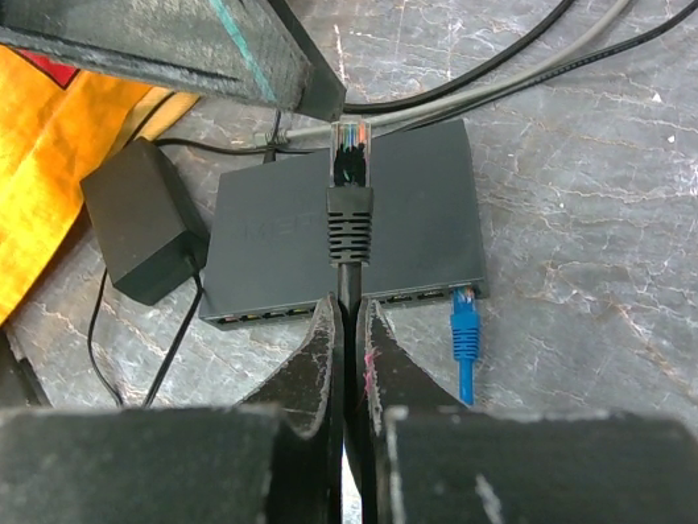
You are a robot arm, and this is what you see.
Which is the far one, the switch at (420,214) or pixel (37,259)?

pixel (37,259)

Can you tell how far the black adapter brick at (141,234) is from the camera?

about 319mm

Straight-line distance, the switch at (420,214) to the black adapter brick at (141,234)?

about 172mm

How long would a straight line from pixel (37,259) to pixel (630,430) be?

about 409mm

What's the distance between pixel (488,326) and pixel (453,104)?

about 148mm

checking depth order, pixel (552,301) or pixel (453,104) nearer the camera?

pixel (552,301)

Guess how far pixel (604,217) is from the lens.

about 259mm

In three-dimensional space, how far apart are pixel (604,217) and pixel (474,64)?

about 140mm

